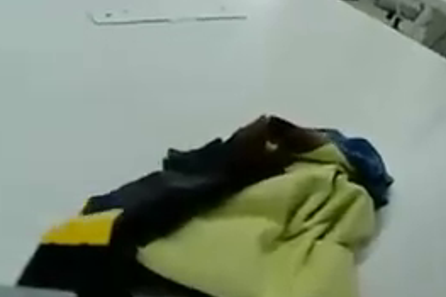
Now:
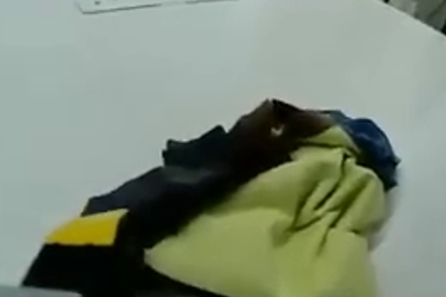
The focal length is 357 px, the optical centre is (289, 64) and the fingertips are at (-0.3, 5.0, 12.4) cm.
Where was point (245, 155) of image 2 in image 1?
[240, 166]
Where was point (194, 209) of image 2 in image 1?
[188, 213]
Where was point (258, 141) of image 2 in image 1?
[253, 154]
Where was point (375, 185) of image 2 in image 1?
[365, 202]
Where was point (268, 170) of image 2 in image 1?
[260, 181]
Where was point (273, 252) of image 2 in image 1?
[261, 258]
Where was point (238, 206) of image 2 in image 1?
[230, 212]
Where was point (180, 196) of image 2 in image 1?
[177, 198]
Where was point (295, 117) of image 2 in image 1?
[292, 134]
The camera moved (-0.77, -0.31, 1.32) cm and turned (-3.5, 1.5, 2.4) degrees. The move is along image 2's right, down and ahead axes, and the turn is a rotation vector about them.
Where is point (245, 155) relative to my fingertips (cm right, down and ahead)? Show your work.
In image 1: (240, 166)
Lens distortion: small
Without the rotation = (240, 166) rotated by (3.5, -1.5, -2.4) degrees = (235, 145)
Disparity in x = 235 − 245 = -10 px
Pixels from centre = 235 − 289 = -54 px
Depth = (focal length × move right − pixels from centre × move ahead) ÷ disparity = (357 × (-0.77) − (-54) × 1.32) ÷ (-10) = (-274.89 − (-71.28)) ÷ (-10) = -203.61 ÷ (-10) = 20.4 cm
Right of the camera = (x − centre x) × depth ÷ focal length = (245 − 289) × 20.4 ÷ 357 = -2.5 cm
Down from the camera = (y − centre y) × depth ÷ focal length = (155 − 64) × 20.4 ÷ 357 = 5.2 cm
From the fingertips = (right, down, depth) − fingertips = (-2.5, 5.2, 20.4) − (-0.3, 5.0, 12.4) = (-2.2, 0.2, 8.0) cm
Between the fingers? no
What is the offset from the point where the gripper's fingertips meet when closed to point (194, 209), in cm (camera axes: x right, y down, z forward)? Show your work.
In image 1: (188, 213)
Lens distortion: too large to triangulate
Estimated depth ≈ 18.9 cm
Right of the camera ≈ -5.5 cm
Down from the camera ≈ 8.4 cm
From the fingertips = (right, down, depth) − fingertips = (-5.5, 8.4, 18.9) − (-0.3, 5.0, 12.4) = (-5.2, 3.4, 6.5) cm
Between the fingers? no
